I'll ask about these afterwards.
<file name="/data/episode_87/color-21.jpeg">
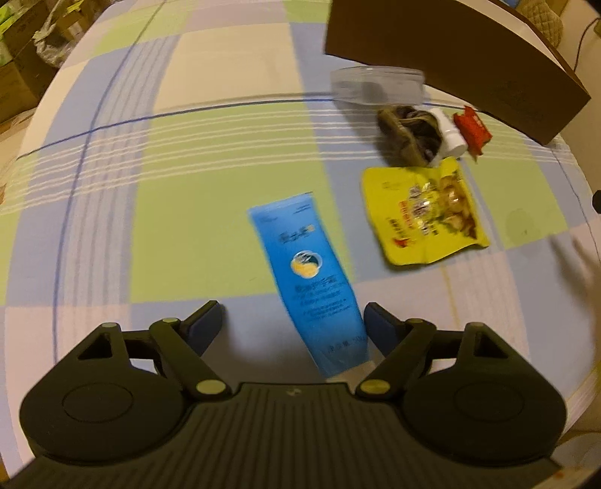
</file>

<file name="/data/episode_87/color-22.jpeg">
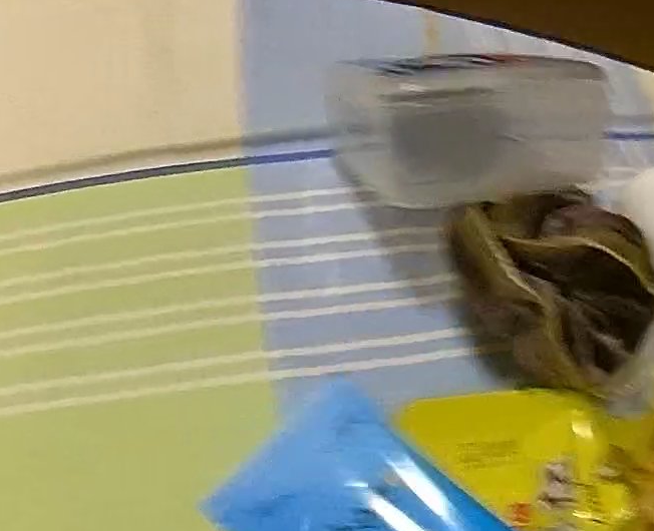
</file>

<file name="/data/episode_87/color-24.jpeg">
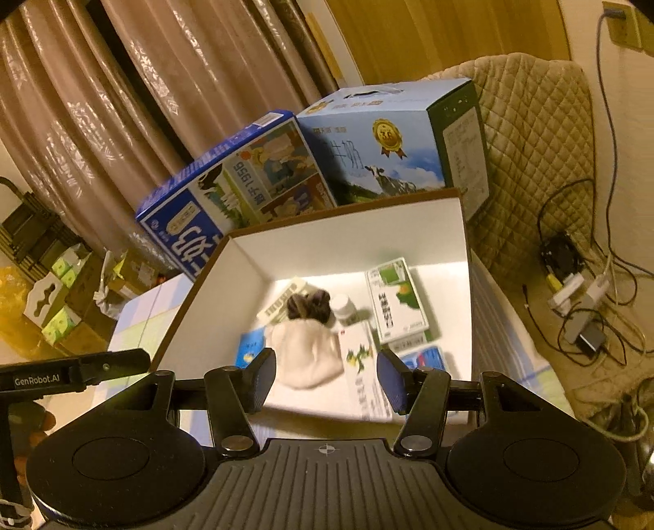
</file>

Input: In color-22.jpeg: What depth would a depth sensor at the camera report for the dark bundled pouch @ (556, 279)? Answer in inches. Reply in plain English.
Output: The camera is separated from the dark bundled pouch @ (556, 279) by 6.6 in.
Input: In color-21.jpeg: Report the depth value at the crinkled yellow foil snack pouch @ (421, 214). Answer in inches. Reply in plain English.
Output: The crinkled yellow foil snack pouch @ (421, 214) is at a depth of 7.4 in.
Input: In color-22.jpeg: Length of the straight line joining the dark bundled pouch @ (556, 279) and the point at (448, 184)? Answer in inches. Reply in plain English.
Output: The real-world distance between the dark bundled pouch @ (556, 279) and the point at (448, 184) is approximately 1.3 in.
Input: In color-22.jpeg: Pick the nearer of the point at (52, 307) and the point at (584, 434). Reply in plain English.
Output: Comparing the point at (52, 307) with the point at (584, 434), the nearer to the camera is the point at (584, 434).
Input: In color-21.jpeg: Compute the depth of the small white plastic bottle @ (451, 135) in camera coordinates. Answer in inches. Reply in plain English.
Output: The picture puts the small white plastic bottle @ (451, 135) at a depth of 8.3 in.
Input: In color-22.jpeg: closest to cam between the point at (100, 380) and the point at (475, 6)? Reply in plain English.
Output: Looking at the point at (100, 380) and the point at (475, 6), the camera sits closer to the point at (100, 380).
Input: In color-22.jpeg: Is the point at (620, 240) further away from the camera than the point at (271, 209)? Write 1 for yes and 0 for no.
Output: 0
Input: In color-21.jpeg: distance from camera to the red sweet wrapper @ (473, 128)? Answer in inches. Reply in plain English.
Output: The range from the camera to the red sweet wrapper @ (473, 128) is 8.6 in.
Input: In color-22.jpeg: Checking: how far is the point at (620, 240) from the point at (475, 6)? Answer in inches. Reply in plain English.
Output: The distance separating the point at (620, 240) and the point at (475, 6) is roughly 5.5 in.
